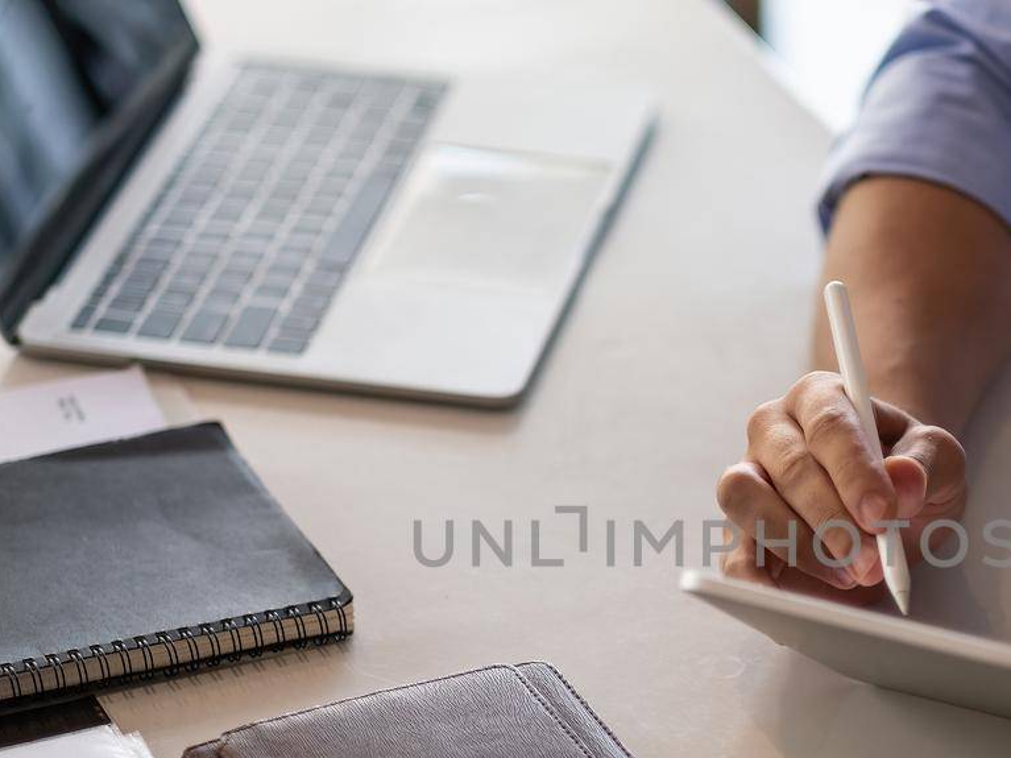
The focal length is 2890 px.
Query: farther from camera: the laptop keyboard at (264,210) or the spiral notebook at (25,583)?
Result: The laptop keyboard sits farther back.
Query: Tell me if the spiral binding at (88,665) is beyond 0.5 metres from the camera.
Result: Yes
